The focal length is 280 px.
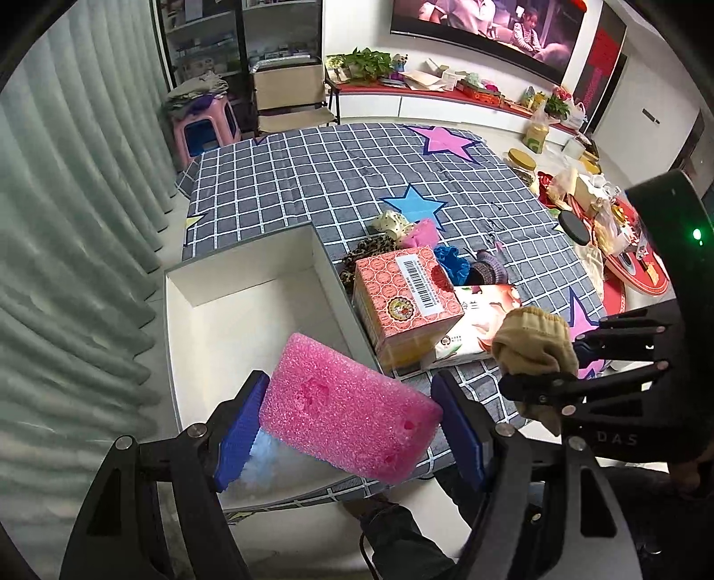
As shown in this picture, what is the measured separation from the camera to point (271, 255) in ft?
1.130

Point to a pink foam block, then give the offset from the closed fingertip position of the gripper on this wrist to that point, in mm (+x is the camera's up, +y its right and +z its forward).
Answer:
(348, 415), offset (-6, -1, -35)

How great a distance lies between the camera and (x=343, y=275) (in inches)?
14.46

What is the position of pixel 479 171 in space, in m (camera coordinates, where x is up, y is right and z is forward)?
(0.326, 0.315, 0.565)

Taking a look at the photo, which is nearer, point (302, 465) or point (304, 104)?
point (302, 465)

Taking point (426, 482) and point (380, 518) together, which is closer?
point (380, 518)

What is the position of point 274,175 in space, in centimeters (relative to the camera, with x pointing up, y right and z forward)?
(26.7, -15.7, 50.5)

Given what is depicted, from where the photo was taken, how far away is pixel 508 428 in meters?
0.072

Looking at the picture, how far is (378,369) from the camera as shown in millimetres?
241

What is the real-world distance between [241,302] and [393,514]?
616 mm

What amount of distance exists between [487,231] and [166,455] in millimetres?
555

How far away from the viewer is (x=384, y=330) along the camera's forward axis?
209 millimetres

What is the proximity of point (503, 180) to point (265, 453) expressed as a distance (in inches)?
28.88

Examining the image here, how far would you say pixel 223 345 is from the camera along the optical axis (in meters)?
0.337

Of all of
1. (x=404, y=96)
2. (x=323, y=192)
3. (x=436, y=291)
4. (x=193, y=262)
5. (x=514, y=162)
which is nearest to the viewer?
(x=436, y=291)

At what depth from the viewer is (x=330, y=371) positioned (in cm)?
10.1

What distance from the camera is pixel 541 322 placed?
0.131 meters

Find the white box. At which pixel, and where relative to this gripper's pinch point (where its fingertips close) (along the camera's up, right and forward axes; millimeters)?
[250, 312], offset (23, -139, 232)

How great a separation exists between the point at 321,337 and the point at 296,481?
182 mm
